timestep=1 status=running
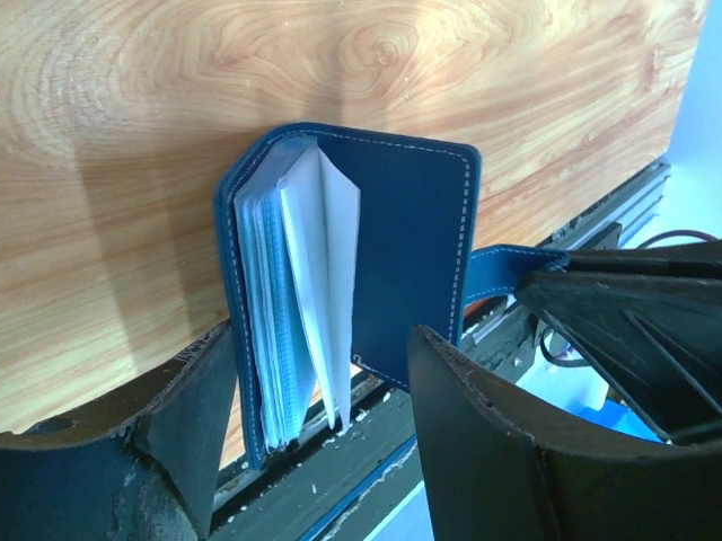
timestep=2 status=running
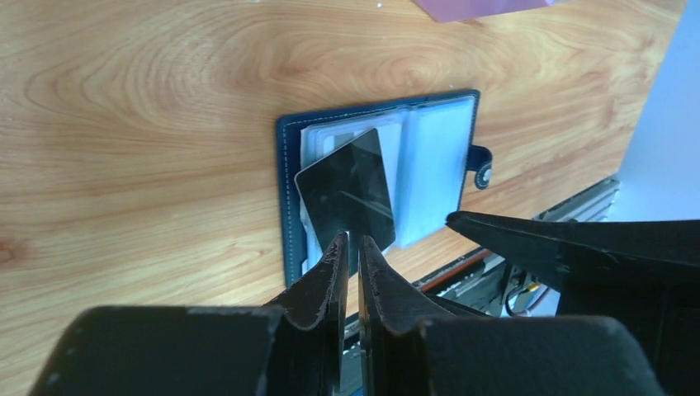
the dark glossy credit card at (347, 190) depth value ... 19.4 centimetres.
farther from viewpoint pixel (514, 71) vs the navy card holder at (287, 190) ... Pixel (514, 71).
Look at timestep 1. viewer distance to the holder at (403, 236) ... 16.4 centimetres.
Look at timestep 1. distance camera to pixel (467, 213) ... 15.1 centimetres.
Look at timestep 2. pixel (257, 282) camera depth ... 19.4 centimetres.
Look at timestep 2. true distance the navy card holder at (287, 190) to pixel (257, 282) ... 5.6 centimetres.
